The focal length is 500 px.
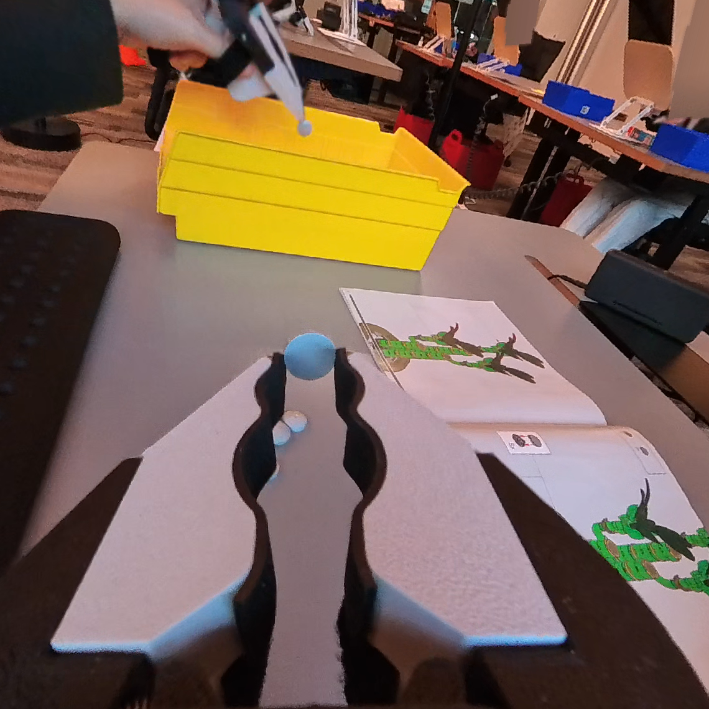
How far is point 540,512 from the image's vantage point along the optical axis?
8.3 cm

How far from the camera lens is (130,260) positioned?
1.416 ft

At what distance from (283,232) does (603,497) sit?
361 mm

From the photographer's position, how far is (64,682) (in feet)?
0.176

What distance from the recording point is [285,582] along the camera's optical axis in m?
0.226

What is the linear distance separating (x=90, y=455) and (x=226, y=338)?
0.146 meters

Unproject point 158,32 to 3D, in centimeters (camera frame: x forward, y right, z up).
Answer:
(44.7, -17.0, 27.4)

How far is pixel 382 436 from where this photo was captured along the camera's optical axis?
0.324 feet

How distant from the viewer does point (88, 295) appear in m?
0.347

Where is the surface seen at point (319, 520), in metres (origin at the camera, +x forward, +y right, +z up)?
(0.261, -0.020, -0.090)

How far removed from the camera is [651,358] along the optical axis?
0.548m

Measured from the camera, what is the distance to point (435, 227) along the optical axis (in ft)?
1.790

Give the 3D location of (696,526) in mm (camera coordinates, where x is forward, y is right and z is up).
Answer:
(335, 221, -114)

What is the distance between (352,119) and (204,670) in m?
0.676

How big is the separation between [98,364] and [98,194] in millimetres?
290

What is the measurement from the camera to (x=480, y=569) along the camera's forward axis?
7.2cm
